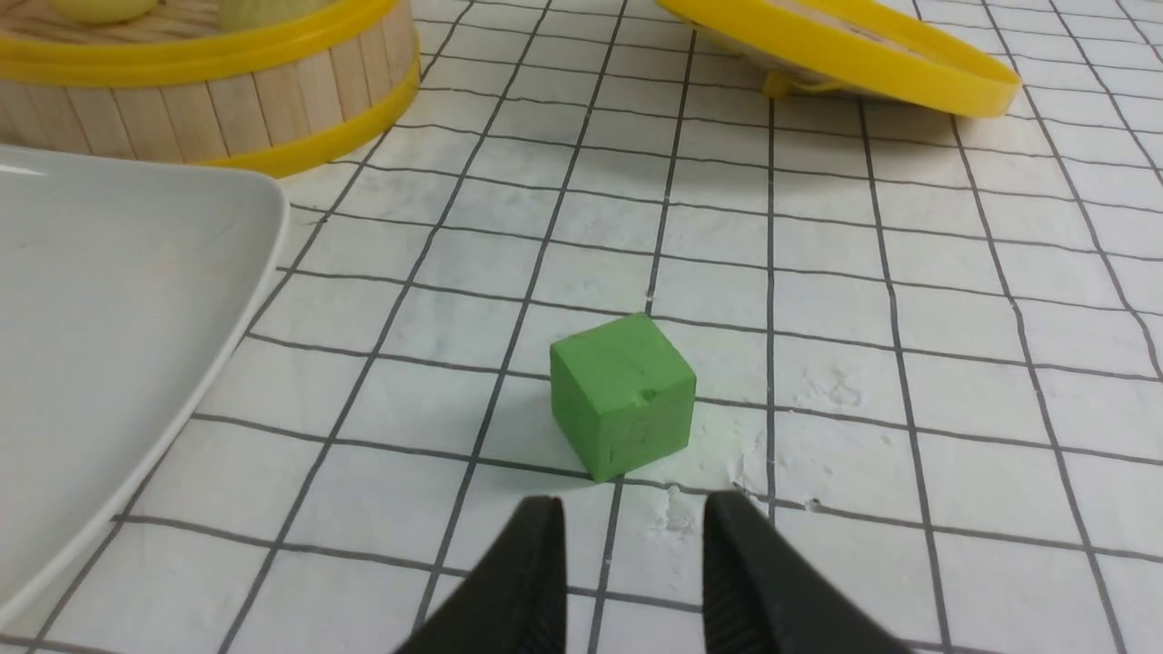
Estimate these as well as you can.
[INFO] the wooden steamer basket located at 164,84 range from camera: 33.3 centimetres.
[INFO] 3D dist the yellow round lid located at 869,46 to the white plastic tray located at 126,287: 30.7 centimetres.
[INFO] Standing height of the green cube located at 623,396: 3.6 centimetres.
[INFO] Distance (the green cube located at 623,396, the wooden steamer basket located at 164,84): 23.6 centimetres.
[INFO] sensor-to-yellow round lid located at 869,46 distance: 33.7 centimetres.
